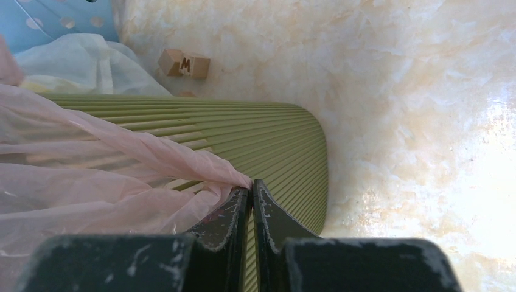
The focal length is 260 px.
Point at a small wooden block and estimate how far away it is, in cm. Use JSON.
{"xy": [194, 67], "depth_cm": 37.7}
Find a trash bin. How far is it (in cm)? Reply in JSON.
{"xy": [266, 135], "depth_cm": 22.7}
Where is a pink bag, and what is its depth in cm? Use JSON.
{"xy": [63, 197], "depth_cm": 12.6}
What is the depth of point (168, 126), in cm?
16.1
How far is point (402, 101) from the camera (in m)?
0.27
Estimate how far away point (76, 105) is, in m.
0.14
